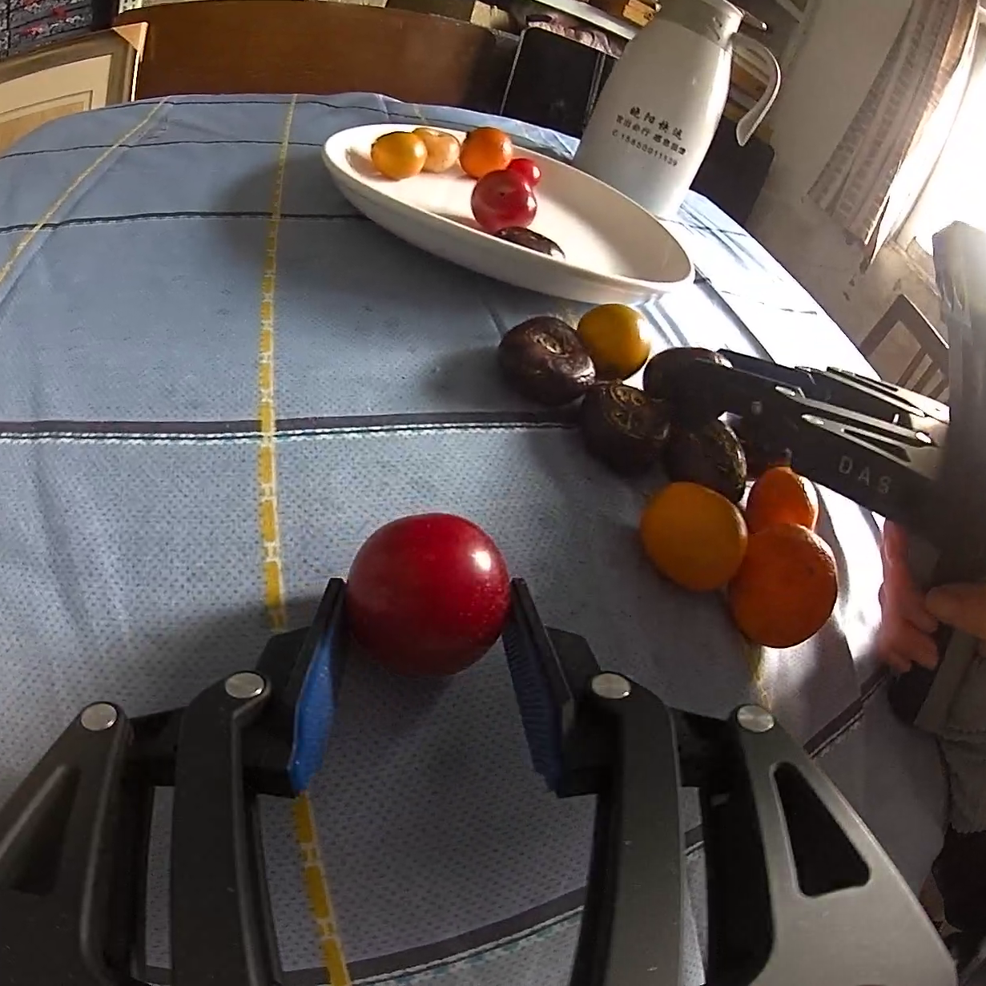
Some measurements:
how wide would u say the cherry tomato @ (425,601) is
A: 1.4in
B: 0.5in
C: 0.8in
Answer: A
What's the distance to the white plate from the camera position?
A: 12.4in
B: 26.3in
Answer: A
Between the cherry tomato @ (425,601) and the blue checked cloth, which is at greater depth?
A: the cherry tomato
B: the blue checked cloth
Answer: B
